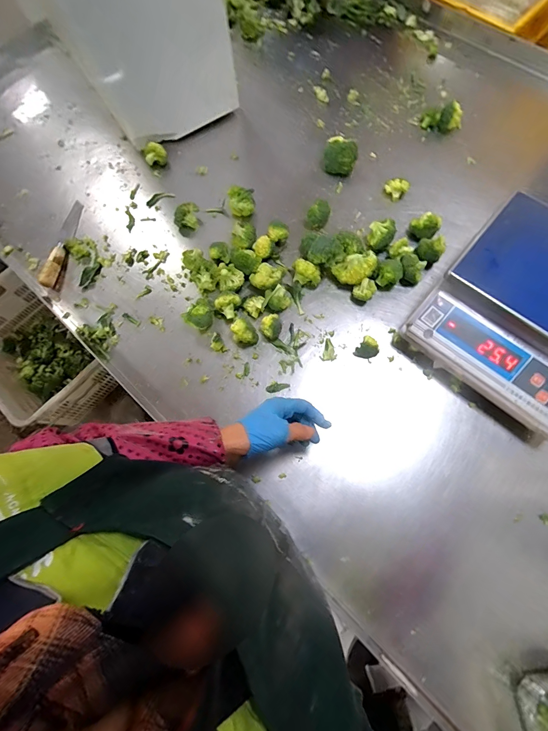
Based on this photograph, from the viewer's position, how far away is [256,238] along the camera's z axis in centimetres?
64.7

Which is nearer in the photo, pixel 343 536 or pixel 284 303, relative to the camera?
pixel 343 536

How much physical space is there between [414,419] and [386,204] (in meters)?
0.437

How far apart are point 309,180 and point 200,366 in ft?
1.503

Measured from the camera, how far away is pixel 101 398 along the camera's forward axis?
1346 millimetres

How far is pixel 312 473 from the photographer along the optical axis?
0.539 meters

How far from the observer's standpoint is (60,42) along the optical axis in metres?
0.795

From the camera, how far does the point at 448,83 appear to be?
76.8cm

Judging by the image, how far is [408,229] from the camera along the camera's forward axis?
2.156ft

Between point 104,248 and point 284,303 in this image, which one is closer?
point 284,303

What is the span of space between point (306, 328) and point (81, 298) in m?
0.429

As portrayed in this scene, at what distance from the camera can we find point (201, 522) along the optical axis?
244mm

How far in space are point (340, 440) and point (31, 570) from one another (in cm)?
44.0

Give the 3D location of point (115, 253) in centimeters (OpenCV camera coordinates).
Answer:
(-31.0, -21.9, 66.1)

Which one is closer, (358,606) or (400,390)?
(358,606)

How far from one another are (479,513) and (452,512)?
40mm

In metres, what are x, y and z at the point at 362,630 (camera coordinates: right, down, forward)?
(0.124, 0.372, 0.476)

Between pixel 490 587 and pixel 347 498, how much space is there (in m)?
0.238

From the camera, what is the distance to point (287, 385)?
0.580 metres

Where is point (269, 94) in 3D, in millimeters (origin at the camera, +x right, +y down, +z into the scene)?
(-11, -625, 780)

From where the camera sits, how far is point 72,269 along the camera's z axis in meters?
0.655

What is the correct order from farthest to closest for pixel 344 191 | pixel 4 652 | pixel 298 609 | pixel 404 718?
1. pixel 404 718
2. pixel 344 191
3. pixel 298 609
4. pixel 4 652

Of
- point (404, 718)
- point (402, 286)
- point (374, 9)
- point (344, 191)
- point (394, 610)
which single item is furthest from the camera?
point (404, 718)
